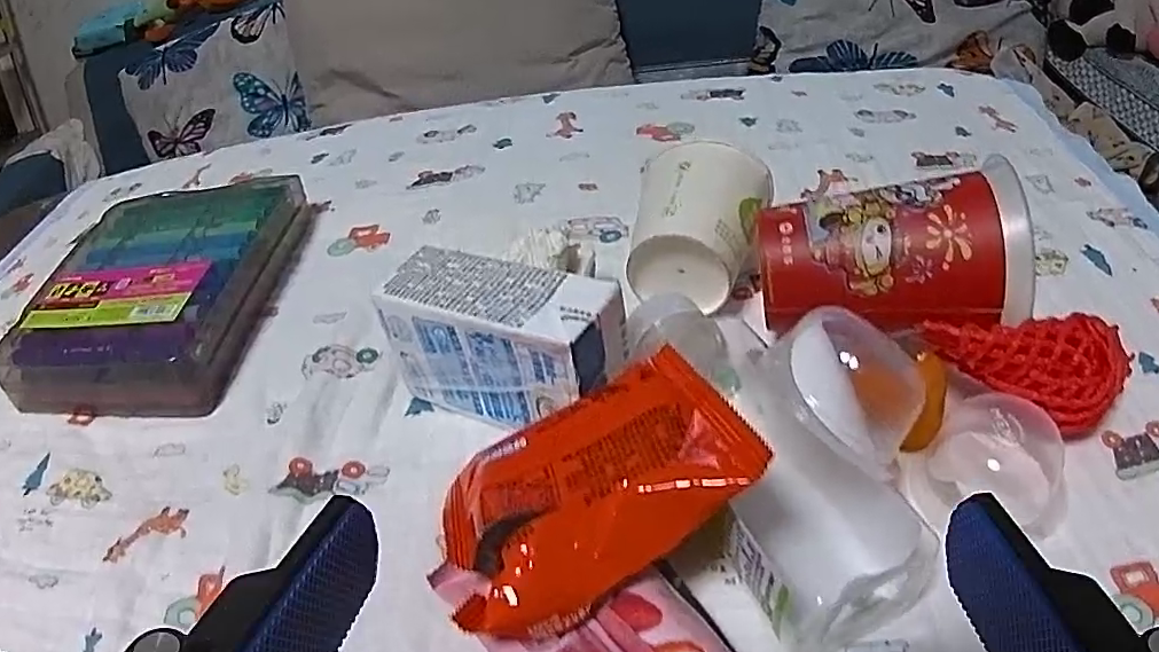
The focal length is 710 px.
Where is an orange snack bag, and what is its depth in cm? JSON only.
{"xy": [607, 493], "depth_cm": 20.9}
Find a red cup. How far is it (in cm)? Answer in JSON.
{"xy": [893, 249], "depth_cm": 27.7}
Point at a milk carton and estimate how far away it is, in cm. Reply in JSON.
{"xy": [498, 332], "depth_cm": 26.9}
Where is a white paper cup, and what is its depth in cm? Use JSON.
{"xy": [698, 224], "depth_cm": 33.6}
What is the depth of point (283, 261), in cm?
43.1
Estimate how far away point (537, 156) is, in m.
0.527
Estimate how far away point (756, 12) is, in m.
1.256
